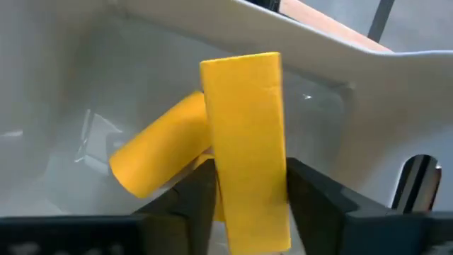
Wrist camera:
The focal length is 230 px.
1. What about the yellow block at (241, 78), within 0.02m of the jaw tips?
1: No
2: Yes
1
